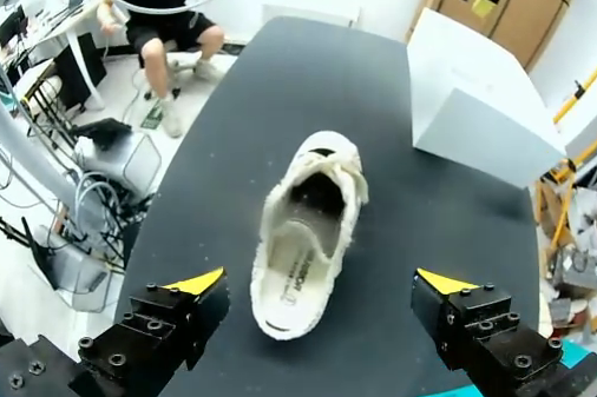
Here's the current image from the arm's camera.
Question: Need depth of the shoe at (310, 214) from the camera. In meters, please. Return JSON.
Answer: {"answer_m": 0.246}

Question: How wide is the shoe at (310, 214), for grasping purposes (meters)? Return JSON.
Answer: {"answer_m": 0.082}

